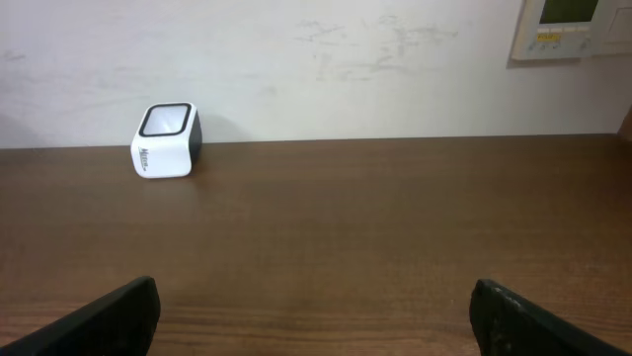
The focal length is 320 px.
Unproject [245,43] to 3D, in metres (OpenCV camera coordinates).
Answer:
(-0.117, -0.231, 0.553)

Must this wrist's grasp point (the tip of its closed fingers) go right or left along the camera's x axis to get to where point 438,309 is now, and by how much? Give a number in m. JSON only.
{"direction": "right", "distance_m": 0.113}

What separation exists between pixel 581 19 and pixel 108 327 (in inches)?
28.61

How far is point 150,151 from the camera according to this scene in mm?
497

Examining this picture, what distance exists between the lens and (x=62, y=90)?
0.60 metres

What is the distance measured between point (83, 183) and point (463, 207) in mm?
580

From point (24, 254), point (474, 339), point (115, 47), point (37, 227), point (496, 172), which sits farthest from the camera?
point (115, 47)

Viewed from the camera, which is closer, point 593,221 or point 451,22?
point 593,221

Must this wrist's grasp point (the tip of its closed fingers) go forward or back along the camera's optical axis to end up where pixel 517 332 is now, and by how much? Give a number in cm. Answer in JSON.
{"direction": "back", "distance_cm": 2.1}

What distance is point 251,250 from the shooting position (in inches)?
14.23

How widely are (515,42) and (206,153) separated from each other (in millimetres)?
580

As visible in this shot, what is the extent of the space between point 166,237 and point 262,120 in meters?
0.31

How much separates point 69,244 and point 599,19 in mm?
849

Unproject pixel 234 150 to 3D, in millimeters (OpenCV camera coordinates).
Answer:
(-148, -49, 603)

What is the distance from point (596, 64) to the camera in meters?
0.56

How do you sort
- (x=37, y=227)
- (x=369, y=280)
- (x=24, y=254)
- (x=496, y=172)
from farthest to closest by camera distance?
1. (x=496, y=172)
2. (x=37, y=227)
3. (x=24, y=254)
4. (x=369, y=280)

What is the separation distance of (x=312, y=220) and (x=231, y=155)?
9.83 inches

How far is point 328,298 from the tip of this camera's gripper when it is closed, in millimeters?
222

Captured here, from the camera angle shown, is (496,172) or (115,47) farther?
(115,47)

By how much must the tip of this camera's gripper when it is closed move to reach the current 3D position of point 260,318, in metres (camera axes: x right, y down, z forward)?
(-0.047, 0.091, 0.188)

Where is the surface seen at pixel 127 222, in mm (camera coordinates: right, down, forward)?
(-242, 60, 416)

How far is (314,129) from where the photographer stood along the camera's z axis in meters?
0.63

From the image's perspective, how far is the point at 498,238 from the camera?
36.6cm

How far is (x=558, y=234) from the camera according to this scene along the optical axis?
14.48 inches

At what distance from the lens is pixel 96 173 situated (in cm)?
54.1

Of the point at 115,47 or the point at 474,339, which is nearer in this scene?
the point at 474,339

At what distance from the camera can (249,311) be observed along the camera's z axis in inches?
11.45
